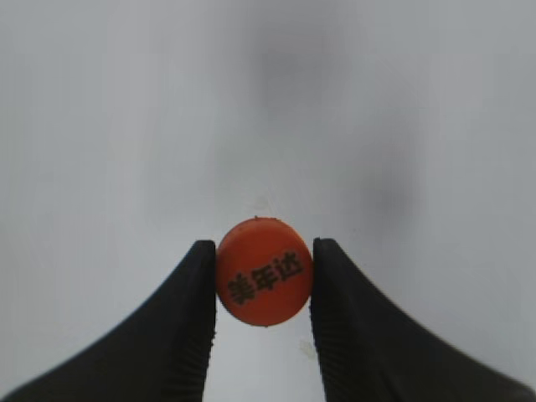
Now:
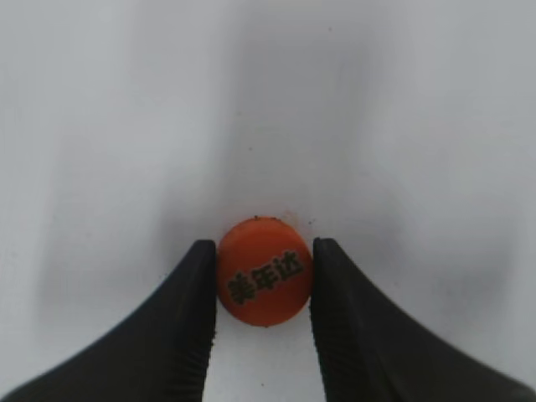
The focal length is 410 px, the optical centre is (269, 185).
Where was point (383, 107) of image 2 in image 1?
[316, 127]
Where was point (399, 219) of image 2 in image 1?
[335, 190]
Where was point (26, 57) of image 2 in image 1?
[112, 127]
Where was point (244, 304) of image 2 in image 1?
moved
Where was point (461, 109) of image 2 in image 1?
[362, 122]
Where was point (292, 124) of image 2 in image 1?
[265, 143]
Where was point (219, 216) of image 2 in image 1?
[230, 202]
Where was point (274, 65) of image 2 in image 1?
[250, 112]
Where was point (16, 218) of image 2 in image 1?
[118, 217]
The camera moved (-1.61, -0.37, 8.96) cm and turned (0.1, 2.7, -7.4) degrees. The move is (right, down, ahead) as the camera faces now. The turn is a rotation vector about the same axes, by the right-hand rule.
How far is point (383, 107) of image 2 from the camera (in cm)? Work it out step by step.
In image 1: (316, 127)
Lens distortion: small
Corrected for the turn = (316, 127) rotated by (-0.1, -2.7, 7.4) degrees = (304, 133)
Shift in x = 304 − 383 = -79 px
Pixels from centre = 304 − 269 = 35 px
Depth = (focal length × move right − pixels from centre × move ahead) / shift = (410 × (-1.61) − 35 × 8.96) / (-79) = (-660.1 − 313.6) / (-79) = -973.7 / (-79) = 12.3 cm
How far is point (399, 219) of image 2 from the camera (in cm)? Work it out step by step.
In image 1: (335, 190)
Lens distortion: small
Corrected for the turn = (335, 190) rotated by (-0.1, -2.7, 7.4) degrees = (314, 198)
Shift in x = 314 − 399 = -85 px
Pixels from centre = 314 − 269 = 45 px
Depth = (focal length × move right − pixels from centre × move ahead) / shift = (410 × (-1.61) − 45 × 8.96) / (-85) = (-660.1 − 403.2) / (-85) = -1063.3 / (-85) = 12.5 cm
